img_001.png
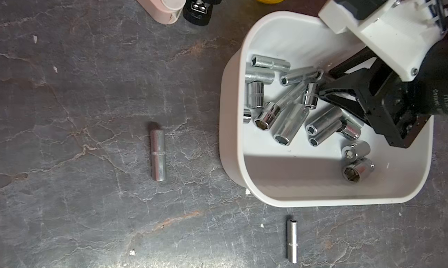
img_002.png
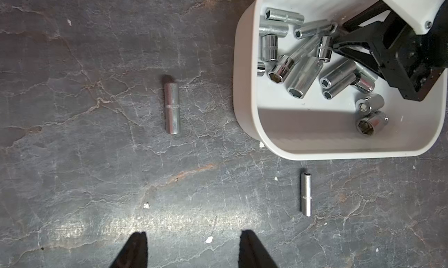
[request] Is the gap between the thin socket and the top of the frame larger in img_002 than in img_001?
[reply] no
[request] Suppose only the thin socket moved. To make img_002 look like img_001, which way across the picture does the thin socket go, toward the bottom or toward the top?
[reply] toward the bottom
